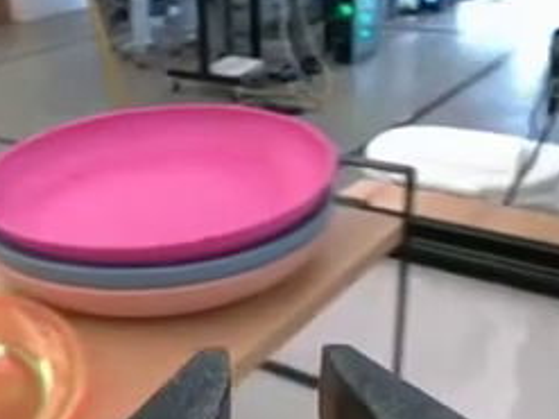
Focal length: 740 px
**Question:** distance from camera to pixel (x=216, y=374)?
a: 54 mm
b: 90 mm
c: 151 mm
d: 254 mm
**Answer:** b

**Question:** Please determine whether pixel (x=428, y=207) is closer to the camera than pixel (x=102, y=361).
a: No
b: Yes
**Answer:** a

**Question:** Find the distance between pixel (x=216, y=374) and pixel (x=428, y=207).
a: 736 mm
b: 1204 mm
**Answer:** a

